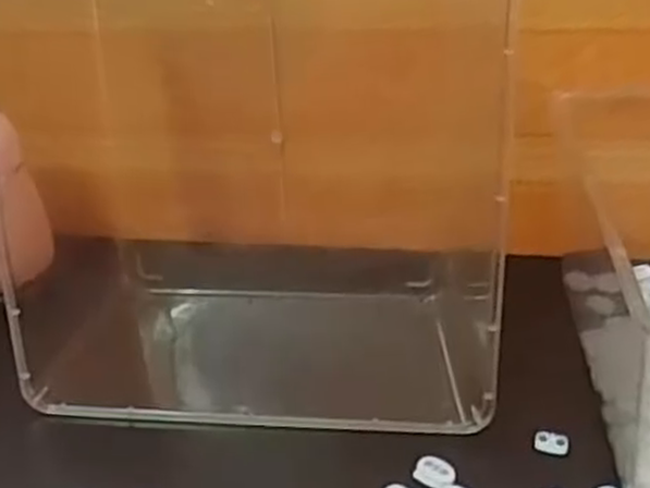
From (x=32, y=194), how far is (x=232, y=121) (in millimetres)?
167

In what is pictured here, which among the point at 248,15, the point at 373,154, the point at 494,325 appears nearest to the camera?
the point at 494,325

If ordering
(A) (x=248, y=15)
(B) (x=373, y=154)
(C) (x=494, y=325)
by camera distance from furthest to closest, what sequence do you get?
(B) (x=373, y=154) → (A) (x=248, y=15) → (C) (x=494, y=325)

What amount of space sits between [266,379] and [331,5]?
0.992ft

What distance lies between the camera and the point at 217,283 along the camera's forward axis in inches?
25.89

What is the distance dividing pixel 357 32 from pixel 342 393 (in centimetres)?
29.1

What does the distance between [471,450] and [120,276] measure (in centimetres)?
30.9

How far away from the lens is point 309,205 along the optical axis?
2.291 feet

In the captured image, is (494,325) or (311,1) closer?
(494,325)

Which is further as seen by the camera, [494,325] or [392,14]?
[392,14]

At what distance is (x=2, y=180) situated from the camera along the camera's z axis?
0.59m

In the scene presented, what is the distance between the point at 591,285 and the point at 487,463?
8.99 inches

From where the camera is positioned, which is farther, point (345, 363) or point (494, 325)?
point (345, 363)

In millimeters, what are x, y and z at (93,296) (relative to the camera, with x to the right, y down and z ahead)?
(-181, 41, 634)

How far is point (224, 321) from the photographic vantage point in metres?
0.66

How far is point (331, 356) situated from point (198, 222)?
162mm

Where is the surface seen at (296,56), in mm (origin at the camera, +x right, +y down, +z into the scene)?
(-22, -147, 641)

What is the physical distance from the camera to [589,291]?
650 mm

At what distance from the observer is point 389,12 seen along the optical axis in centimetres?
63.5

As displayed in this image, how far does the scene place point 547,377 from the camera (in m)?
0.61

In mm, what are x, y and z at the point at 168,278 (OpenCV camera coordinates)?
(-125, 27, 648)

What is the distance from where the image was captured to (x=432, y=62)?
0.65m

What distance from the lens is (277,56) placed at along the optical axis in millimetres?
638
